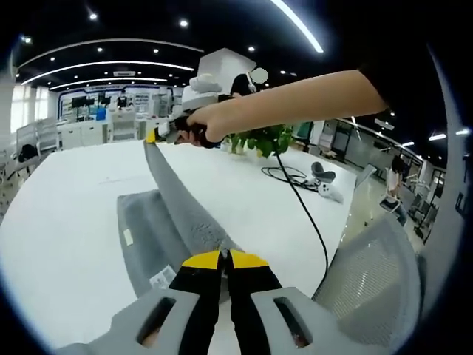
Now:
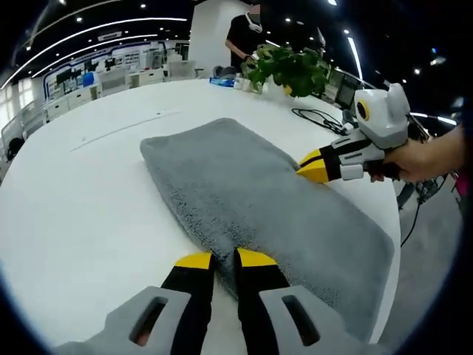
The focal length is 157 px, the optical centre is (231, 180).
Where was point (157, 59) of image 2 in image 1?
[163, 108]
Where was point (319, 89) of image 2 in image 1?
[285, 149]
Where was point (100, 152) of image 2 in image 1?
[121, 190]
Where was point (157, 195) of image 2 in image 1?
[154, 217]
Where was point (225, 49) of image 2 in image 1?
hidden
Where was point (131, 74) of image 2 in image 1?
[139, 119]
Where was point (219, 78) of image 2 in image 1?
hidden
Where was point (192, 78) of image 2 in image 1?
hidden
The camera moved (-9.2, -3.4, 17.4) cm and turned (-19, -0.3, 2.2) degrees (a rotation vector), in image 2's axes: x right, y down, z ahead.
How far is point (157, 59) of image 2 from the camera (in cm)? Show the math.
Same point in image 1: (163, 108)
Lens distortion: too large to triangulate
Depth by eye: about 218.0 cm
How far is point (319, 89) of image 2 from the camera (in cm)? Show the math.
Same point in image 1: (285, 149)
Lens distortion: too large to triangulate
Depth by eye: about 48.7 cm
